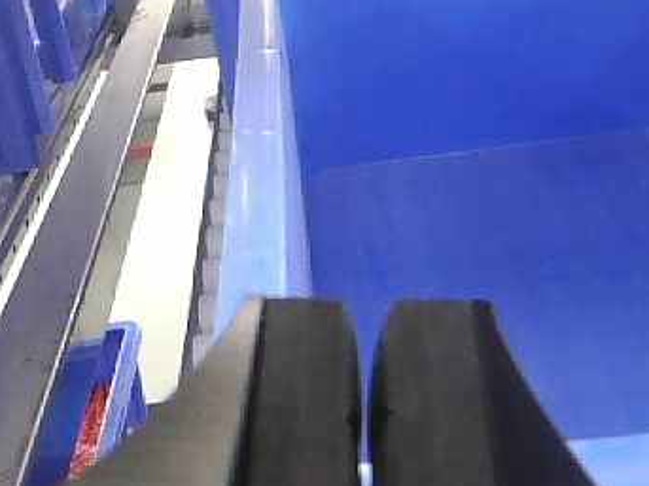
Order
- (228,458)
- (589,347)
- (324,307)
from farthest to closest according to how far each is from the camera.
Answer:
(589,347)
(324,307)
(228,458)

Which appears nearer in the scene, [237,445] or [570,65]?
[237,445]

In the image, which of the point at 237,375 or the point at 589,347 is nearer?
the point at 237,375

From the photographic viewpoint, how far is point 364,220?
0.532 metres

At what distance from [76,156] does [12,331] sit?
0.707 ft

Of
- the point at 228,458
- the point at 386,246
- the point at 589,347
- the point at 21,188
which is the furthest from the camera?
the point at 21,188

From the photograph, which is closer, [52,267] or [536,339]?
[536,339]

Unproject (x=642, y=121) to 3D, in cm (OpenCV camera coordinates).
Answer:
(19.8, -7.6, 57.8)

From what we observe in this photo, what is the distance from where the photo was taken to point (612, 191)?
0.525 meters

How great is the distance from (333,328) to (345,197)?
1.456 feet

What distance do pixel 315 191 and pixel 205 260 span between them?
0.640 feet

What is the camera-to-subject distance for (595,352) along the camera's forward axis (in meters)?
0.439

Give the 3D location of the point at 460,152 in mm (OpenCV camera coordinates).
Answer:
(86, -57, 584)

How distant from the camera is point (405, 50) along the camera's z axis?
54.8 cm

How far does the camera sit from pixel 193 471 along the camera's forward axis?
0.083 meters

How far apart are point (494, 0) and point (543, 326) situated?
7.75 inches

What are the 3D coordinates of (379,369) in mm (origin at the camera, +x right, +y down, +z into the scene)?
(6, 14, 104)

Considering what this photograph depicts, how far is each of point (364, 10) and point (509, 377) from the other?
0.458 m

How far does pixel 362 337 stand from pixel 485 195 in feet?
0.371

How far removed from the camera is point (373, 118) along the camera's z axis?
1.867ft

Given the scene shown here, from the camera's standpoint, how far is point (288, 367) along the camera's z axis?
10.4cm

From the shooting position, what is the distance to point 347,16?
53.5 cm

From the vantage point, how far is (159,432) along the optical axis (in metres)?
0.089
